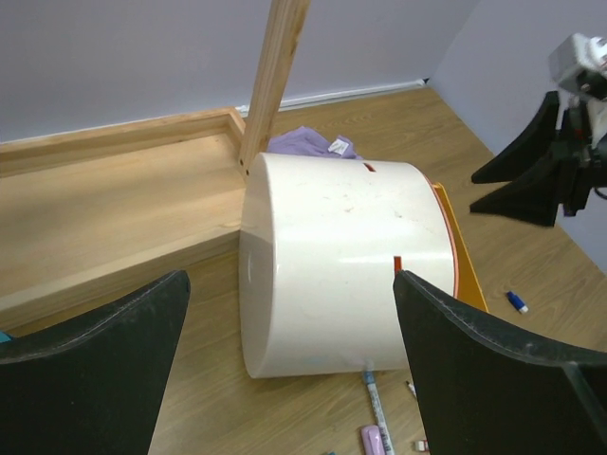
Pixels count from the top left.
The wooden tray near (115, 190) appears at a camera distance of 0.55m.
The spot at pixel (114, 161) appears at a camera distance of 0.58m.
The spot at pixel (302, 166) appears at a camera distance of 0.34m.
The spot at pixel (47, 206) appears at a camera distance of 0.51m.
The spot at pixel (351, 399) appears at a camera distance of 0.49m.
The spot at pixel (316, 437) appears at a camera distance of 0.45m.
